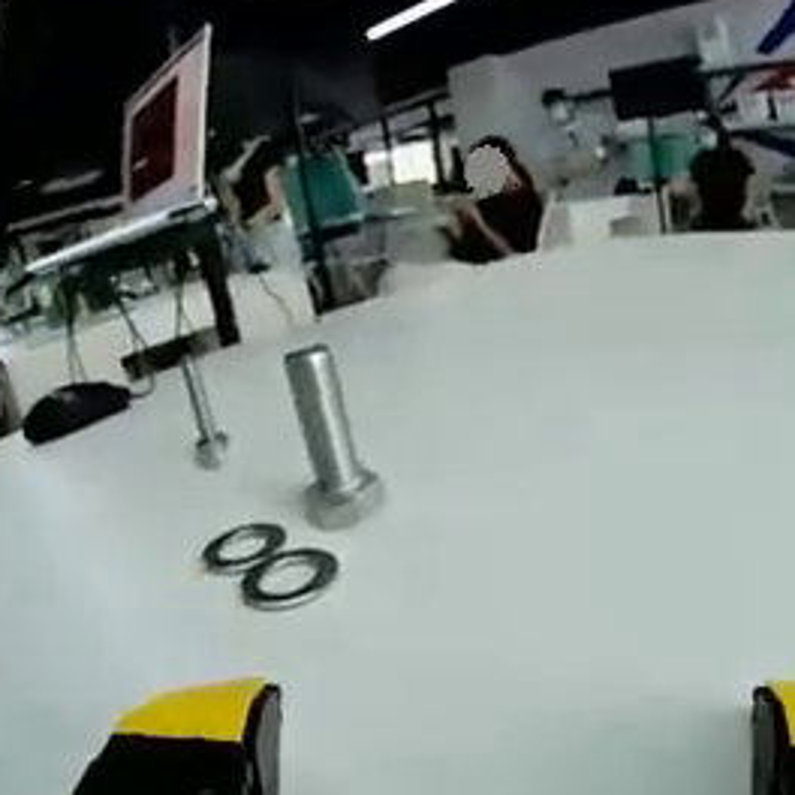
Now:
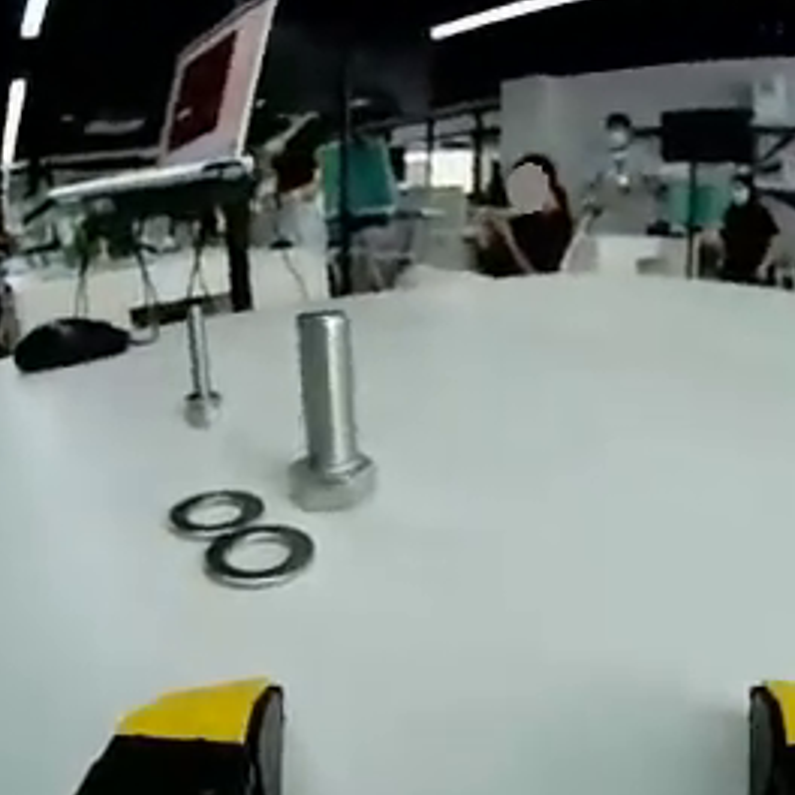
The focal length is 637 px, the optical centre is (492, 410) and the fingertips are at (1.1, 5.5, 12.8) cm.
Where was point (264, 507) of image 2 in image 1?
[286, 533]
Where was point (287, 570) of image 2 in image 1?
[314, 588]
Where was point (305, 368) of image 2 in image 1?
[299, 403]
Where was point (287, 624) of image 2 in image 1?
[315, 641]
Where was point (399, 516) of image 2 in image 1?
[408, 524]
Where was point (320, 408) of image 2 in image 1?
[319, 436]
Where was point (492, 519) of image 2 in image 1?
[491, 514]
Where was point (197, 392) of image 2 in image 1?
[204, 438]
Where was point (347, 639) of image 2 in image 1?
[373, 644]
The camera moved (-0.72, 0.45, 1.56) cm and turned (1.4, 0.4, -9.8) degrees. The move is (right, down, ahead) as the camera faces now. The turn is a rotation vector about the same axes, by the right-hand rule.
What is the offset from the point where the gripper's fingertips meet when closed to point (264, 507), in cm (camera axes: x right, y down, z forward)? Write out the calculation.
Match in image 1: (286, 533)
Lens distortion: small
Corrected for the turn = (286, 533) rotated by (-1.4, -0.4, 9.8) degrees = (261, 512)
Parallax in y = 512 - 507 = 5 px, too small to triangulate
Depth ≈ 20.9 cm
Right of the camera ≈ -7.9 cm
Down from the camera ≈ 3.4 cm
From the fingertips = (right, down, depth) - fingertips = (-7.9, 3.4, 20.9) - (1.1, 5.5, 12.8) = (-9.0, -2.1, 8.1) cm
Between the fingers? no
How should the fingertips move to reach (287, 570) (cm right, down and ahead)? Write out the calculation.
Match in image 1: (314, 588)
Lens distortion: small
Corrected for the turn = (314, 588) rotated by (-1.4, -0.4, 9.8) degrees = (279, 572)
Parallax in x = 279 - 287 = -8 px, too small to triangulate
Depth ≈ 16.5 cm
Right of the camera ≈ -5.7 cm
Down from the camera ≈ 4.4 cm
From the fingertips = (right, down, depth) - fingertips = (-5.7, 4.4, 16.5) - (1.1, 5.5, 12.8) = (-6.8, -1.1, 3.7) cm
Between the fingers? no
